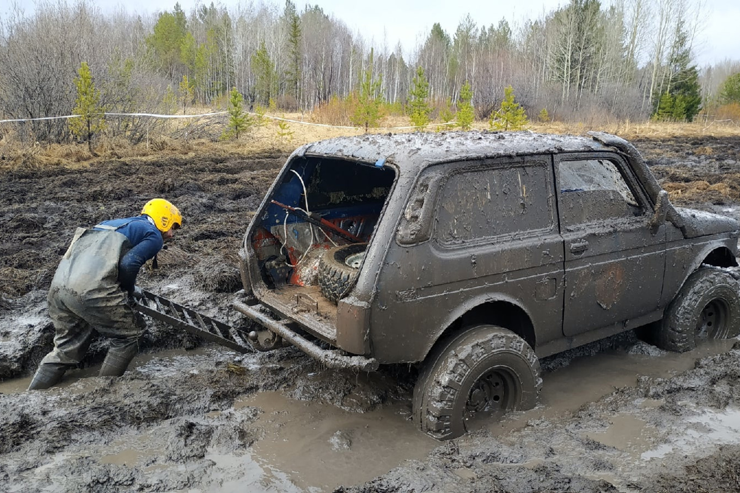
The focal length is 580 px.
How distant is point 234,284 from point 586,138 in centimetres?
397

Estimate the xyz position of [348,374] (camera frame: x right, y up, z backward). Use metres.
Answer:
(-0.17, -0.99, -4.51)

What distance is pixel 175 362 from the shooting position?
502 cm

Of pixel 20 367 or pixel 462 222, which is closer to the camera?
pixel 462 222

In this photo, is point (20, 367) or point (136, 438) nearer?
point (136, 438)

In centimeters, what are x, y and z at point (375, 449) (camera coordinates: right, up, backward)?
(3, -127, -363)

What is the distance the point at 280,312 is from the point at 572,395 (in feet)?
7.54

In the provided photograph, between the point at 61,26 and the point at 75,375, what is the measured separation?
2199 centimetres

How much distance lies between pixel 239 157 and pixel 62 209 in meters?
8.94

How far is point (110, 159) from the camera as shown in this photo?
55.8 feet

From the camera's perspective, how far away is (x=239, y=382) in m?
4.46

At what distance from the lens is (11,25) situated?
76.7 feet

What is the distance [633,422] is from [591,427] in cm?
32

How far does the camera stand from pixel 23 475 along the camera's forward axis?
3.28 metres

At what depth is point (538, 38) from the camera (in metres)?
58.6

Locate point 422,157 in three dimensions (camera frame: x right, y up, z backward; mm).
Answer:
(329, 551, -3615)

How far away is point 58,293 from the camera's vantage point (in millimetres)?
4430

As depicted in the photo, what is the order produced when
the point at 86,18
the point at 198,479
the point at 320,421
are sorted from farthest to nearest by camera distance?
the point at 86,18, the point at 320,421, the point at 198,479

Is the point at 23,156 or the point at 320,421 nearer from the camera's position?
the point at 320,421

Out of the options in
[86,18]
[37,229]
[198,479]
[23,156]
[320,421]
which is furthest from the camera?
[86,18]

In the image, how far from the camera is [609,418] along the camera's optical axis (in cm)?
401

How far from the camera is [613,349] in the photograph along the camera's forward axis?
5.27m

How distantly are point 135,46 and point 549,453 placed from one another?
51.7 meters
